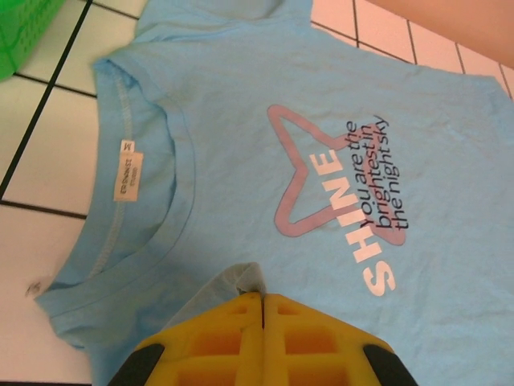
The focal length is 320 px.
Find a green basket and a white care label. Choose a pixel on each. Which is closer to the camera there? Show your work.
Green basket: at (26, 19), depth ≈ 21.6 cm
White care label: at (131, 160), depth ≈ 24.5 cm
Compare the depths: 21.6 < 24.5
Closer to the camera: green basket
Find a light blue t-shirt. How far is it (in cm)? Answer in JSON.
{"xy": [327, 162], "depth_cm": 31.6}
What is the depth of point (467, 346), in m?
0.289
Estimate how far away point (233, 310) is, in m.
0.081
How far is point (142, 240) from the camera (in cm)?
22.5
